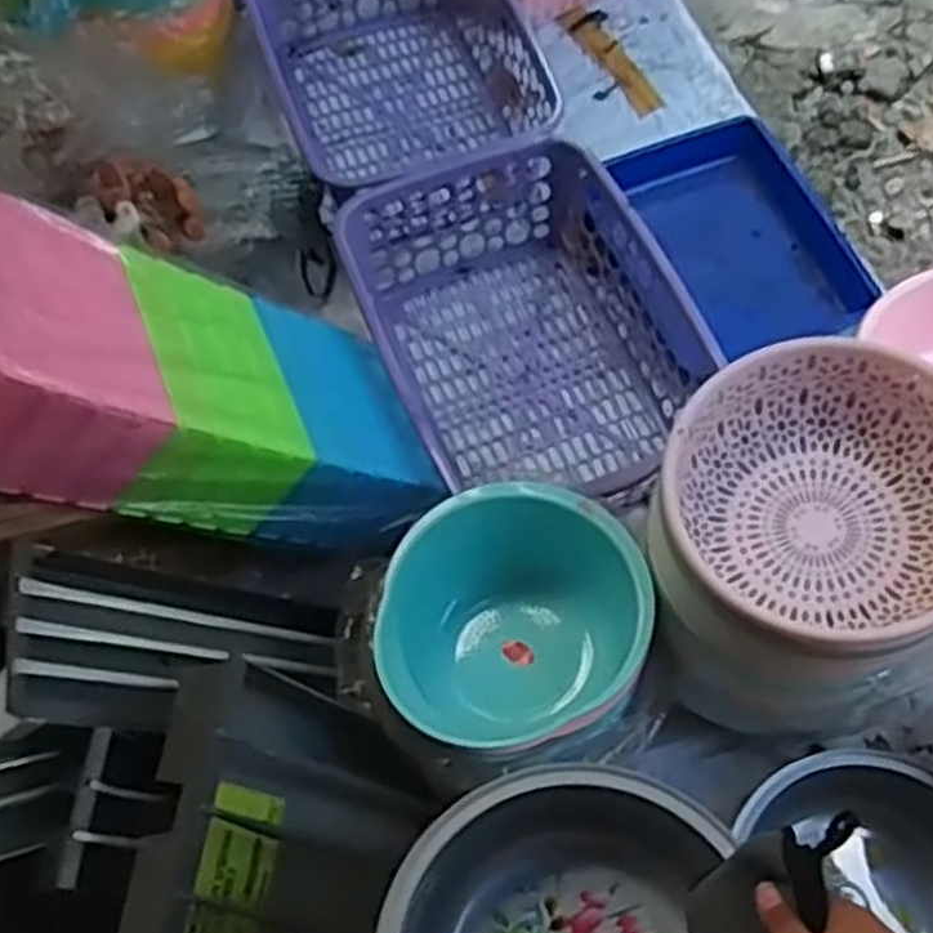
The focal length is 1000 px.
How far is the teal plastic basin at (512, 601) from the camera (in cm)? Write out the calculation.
Endpoints: (373, 621), (655, 621)
Actual size ≈ 24.9 cm
Size in the image = 655 − 373 = 282 px
Distance from the camera = focal length × actual size ÷ size in the image = 1000 × 24.9 ÷ 282 = 88.3 cm
